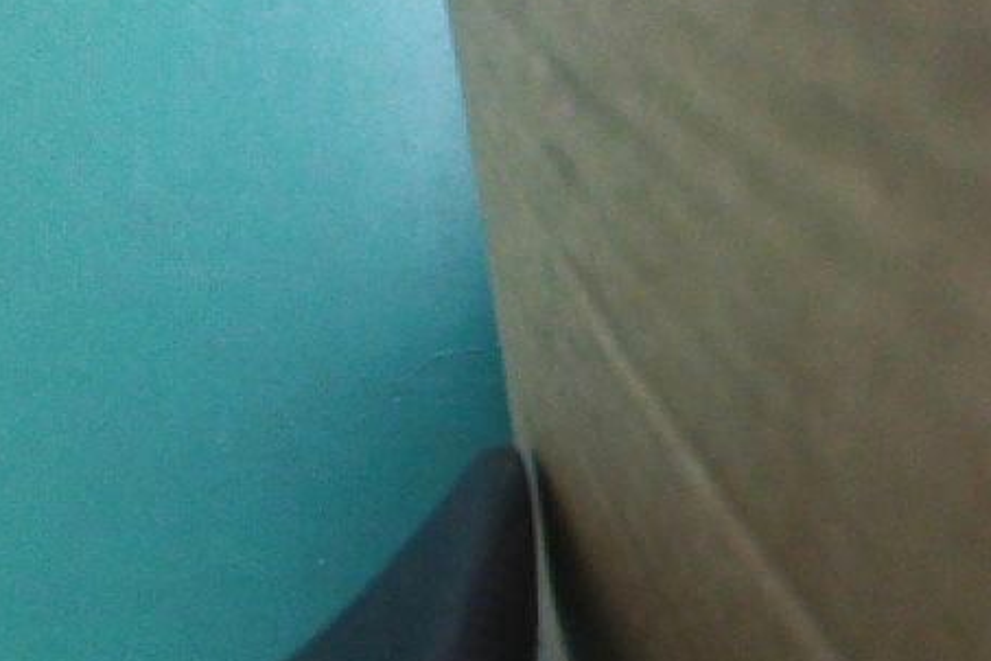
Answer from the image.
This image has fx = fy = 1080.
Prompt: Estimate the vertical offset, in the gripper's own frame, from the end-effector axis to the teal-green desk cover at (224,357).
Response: It's 3.0 centimetres down in the gripper's frame.

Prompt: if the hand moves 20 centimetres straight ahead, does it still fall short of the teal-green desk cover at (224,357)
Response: no

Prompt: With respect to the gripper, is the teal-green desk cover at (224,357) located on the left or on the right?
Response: Should be left.

